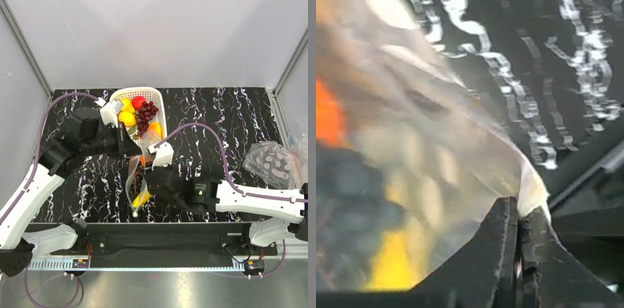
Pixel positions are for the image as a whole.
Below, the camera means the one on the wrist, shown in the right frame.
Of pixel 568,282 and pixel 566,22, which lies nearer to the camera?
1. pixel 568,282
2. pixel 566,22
1
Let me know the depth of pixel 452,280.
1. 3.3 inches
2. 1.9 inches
1
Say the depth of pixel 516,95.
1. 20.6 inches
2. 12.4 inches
1
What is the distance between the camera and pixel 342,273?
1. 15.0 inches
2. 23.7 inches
1
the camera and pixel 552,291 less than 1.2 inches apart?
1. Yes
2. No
2
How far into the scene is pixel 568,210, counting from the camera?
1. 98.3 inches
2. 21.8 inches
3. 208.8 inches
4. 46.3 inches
2
